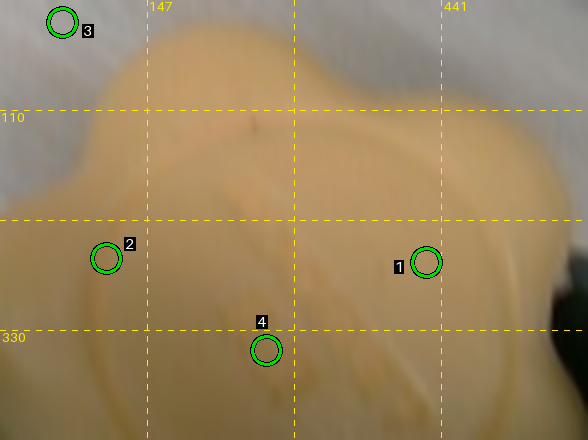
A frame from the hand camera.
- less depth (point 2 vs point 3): point 2
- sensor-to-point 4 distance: 71 millimeters
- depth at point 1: 76 millimeters
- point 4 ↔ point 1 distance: 16 millimeters
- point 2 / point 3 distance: 66 millimeters
